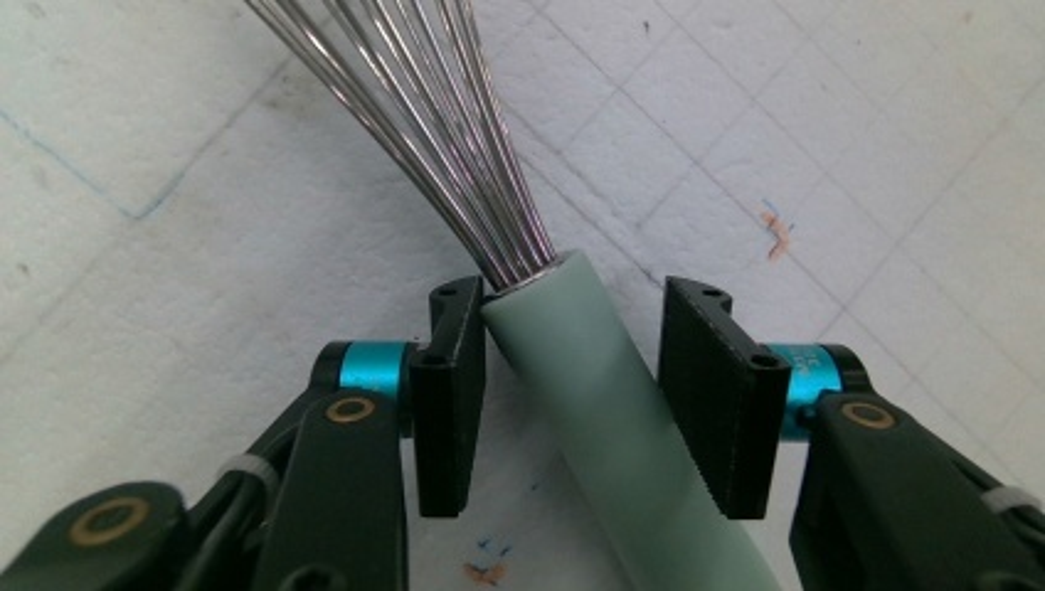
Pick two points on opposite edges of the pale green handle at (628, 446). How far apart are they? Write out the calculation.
True size: about 1.8 cm
Endpoints: (577, 477), (671, 422)
Size in the image = sqrt((671 - 577)^2 + (477 - 422)^2) = 109 px
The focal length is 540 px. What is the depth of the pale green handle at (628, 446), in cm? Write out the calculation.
Depth = focal length * true size / size in the image = 540 * 1.8 / 109 = 8.9 cm
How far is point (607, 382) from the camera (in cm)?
8.6
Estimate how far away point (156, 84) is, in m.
0.109
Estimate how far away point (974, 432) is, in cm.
12.4
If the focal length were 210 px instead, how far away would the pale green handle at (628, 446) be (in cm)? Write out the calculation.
Depth = focal length * true size / size in the image = 210 * 1.8 / 109 = 3.5 cm
